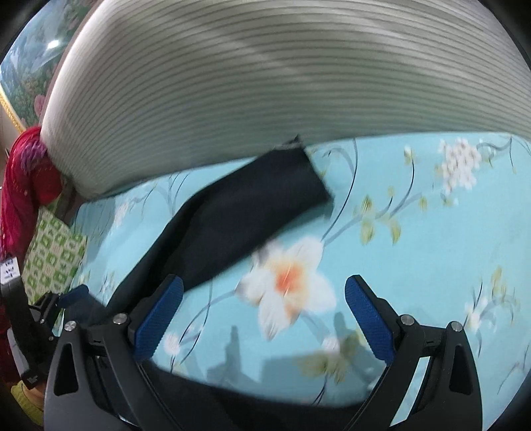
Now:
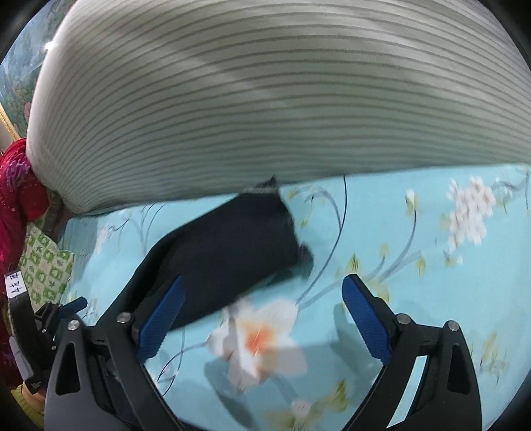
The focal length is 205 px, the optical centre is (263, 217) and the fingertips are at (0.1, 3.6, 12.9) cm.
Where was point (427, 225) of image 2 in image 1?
[424, 173]
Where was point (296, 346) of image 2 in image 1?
[324, 281]
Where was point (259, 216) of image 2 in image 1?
[285, 169]
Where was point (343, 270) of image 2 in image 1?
[359, 208]
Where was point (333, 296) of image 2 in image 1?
[353, 231]
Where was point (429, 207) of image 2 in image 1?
[424, 159]
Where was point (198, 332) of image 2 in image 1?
[227, 281]
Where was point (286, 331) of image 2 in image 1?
[314, 266]
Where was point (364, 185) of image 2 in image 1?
[371, 144]
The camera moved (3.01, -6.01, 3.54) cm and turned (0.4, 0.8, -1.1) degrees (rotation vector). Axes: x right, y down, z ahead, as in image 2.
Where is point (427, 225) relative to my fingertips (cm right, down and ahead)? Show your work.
Same point in image 1: (424, 173)
Lens distortion: too large to triangulate
Estimated depth ≈ 16.6 cm
Right of the camera ≈ 17.5 cm
Down from the camera ≈ 0.8 cm
From the fingertips = (right, down, depth) − fingertips = (17.5, 0.8, 16.6) − (0.1, 3.6, 12.9) = (17.4, -2.8, 3.7) cm
If I closed now, would that point be between the fingertips? no
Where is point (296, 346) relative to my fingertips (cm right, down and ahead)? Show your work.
Same point in image 1: (324, 281)
Lens distortion: too large to triangulate
Estimated depth ≈ 18.0 cm
Right of the camera ≈ 3.4 cm
Down from the camera ≈ 13.5 cm
From the fingertips = (right, down, depth) − fingertips = (3.4, 13.5, 18.0) − (0.1, 3.6, 12.9) = (3.3, 9.9, 5.1) cm
If I closed now, would that point be between the fingertips? no
